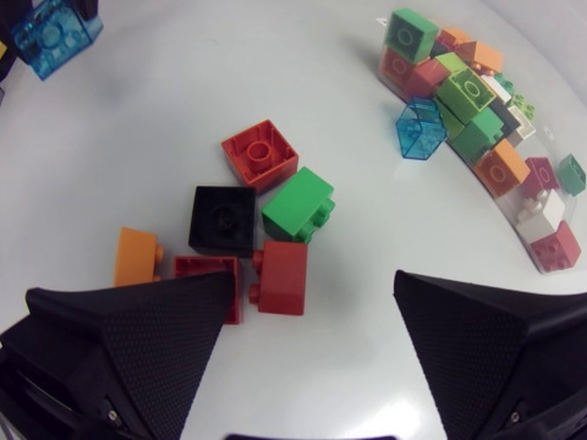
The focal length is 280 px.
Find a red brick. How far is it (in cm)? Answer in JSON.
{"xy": [283, 275], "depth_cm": 11.4}
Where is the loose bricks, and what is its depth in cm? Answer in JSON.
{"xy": [221, 220], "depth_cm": 13.2}
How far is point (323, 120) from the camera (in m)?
0.19
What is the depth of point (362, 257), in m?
0.15
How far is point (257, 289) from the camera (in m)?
0.11
